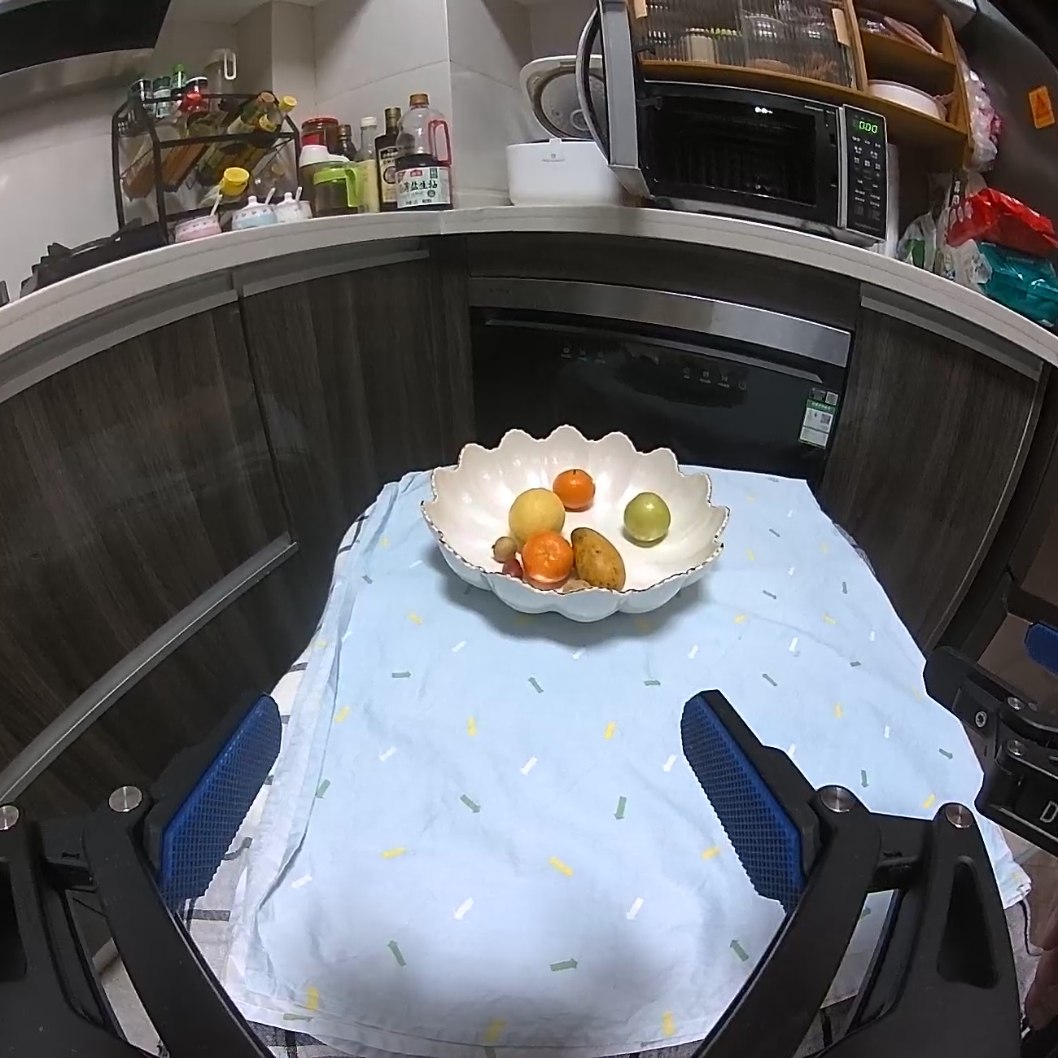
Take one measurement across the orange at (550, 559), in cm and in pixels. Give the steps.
Physical size: about 4.5 cm
Endpoints: (522, 565), (573, 555)
Size in the image = sqrt((573 - 522)^2 + (565 - 555)^2) = 52 px
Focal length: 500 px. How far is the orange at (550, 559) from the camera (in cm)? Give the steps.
Depth = focal length * physical size / size in the image = 500 * 4.5 / 52 = 43.3 cm
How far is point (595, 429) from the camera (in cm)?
76.6
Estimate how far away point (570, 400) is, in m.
0.760
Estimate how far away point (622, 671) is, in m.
0.367
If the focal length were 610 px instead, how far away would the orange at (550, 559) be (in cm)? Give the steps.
Depth = focal length * physical size / size in the image = 610 * 4.5 / 52 = 52.8 cm
